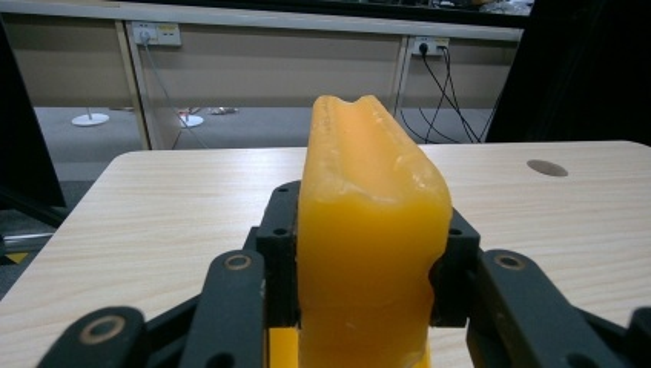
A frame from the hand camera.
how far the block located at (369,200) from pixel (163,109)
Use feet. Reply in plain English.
Pixel (163,109) lies at a distance from the block located at (369,200) of about 5.7 feet.
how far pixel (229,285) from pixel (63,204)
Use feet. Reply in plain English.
Pixel (63,204) lies at a distance from pixel (229,285) of about 4.6 feet.
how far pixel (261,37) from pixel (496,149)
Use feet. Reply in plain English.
Pixel (496,149) lies at a distance from pixel (261,37) of about 3.9 feet.
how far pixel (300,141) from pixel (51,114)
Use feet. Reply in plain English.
Pixel (51,114) lies at a distance from pixel (300,141) of about 5.3 feet.
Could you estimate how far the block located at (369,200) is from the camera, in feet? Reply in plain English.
The depth of the block located at (369,200) is 0.2 feet.
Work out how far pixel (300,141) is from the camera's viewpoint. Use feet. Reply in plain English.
From the lens, pixel (300,141) is about 6.6 feet away.
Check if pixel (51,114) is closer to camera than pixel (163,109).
No.
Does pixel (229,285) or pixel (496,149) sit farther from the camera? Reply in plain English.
Comparing pixel (229,285) with pixel (496,149), the object at greater depth is pixel (496,149).
